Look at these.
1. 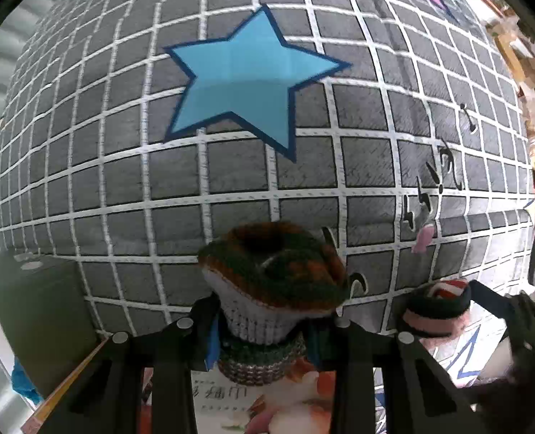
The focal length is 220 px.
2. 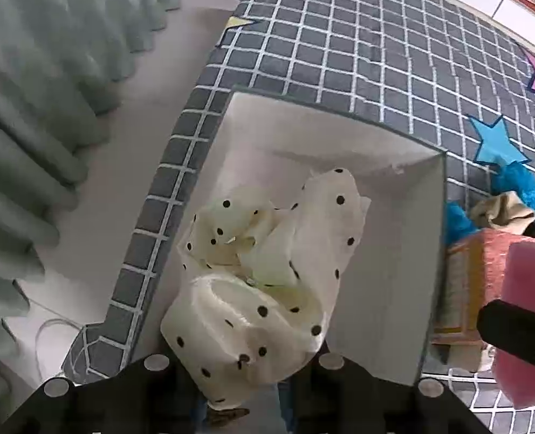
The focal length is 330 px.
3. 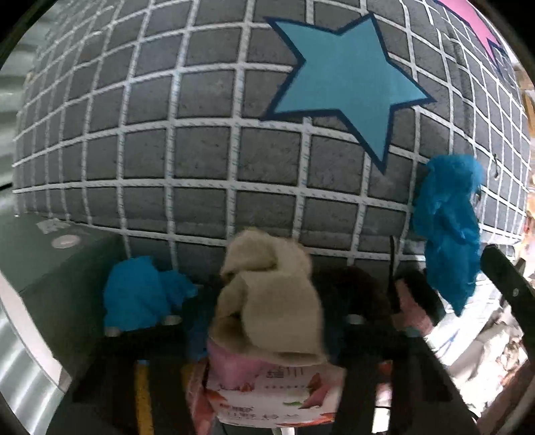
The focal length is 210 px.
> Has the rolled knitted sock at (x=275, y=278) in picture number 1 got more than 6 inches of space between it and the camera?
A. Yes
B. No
B.
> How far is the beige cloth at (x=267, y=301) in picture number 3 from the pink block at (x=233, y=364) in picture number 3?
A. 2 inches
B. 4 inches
A.
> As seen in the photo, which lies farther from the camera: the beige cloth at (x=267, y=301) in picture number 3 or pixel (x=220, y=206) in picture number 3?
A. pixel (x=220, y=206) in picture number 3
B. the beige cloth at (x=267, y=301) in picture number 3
A.
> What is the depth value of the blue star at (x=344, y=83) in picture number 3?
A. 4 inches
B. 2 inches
A.
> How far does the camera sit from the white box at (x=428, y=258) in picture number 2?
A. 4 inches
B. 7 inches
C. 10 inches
C.
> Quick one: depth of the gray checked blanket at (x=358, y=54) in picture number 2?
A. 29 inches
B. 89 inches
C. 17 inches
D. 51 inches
C.
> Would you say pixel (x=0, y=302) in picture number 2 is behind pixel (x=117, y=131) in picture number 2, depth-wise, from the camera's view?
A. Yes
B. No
B.
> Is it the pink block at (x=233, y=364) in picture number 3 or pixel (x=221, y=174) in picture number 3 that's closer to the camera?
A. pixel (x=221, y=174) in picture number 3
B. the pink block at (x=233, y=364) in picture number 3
B.
